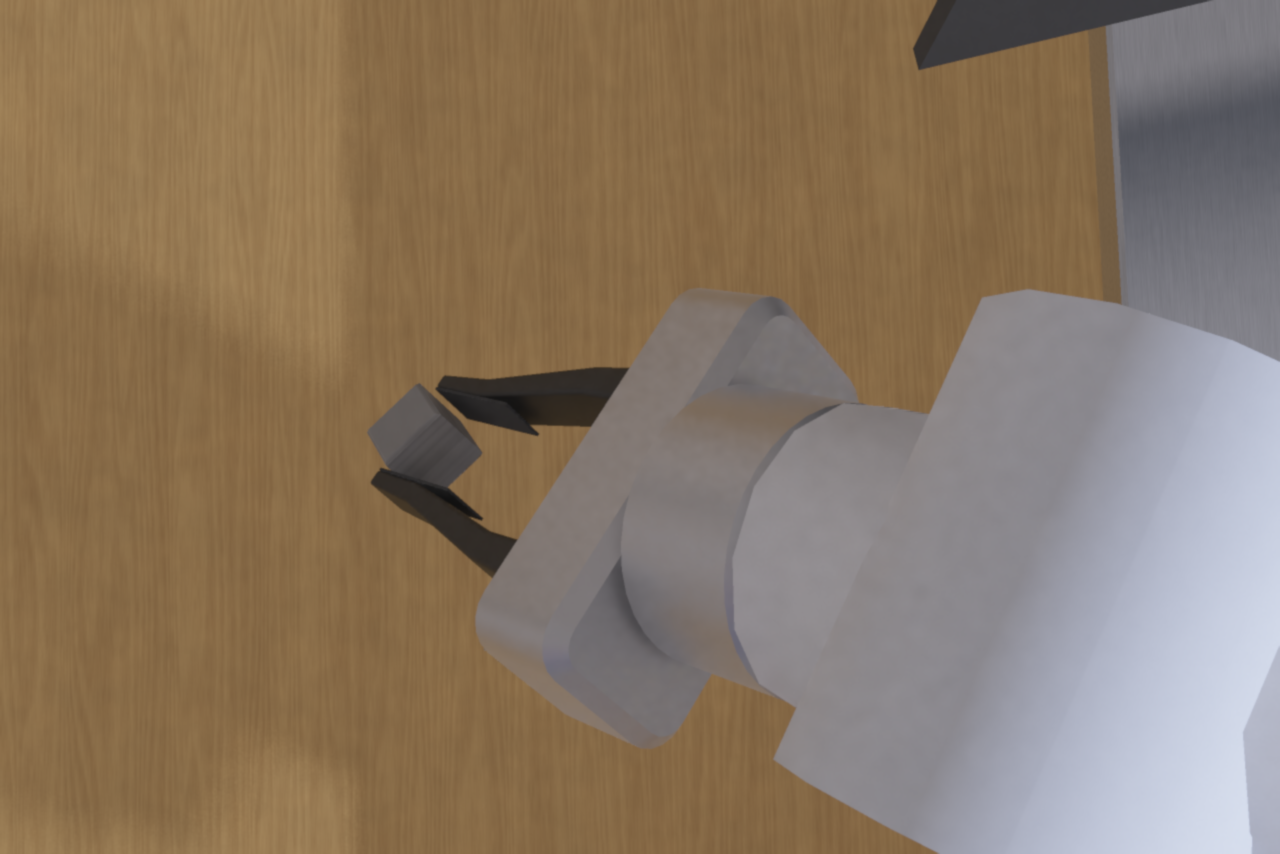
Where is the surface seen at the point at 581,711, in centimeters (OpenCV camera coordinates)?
(-1.5, 7.3, 41.9)

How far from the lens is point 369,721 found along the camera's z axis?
4.265ft

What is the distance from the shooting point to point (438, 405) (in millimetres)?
527

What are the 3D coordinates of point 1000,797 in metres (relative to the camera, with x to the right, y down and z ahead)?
(0.064, 0.066, 0.290)

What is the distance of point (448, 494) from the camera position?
1.621 feet

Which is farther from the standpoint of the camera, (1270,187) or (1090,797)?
(1270,187)

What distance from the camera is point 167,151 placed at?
4.415 feet

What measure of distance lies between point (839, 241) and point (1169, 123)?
69.3 centimetres

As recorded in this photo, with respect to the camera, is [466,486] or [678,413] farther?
[466,486]

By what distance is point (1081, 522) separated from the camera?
11.72 inches

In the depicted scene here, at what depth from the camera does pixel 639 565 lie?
0.393 metres

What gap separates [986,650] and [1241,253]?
1.315 feet

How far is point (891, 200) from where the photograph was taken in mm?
1342

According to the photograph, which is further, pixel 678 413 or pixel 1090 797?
pixel 678 413

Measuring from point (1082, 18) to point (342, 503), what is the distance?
883mm

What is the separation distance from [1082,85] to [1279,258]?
0.751 metres

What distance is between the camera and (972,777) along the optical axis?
11.53 inches
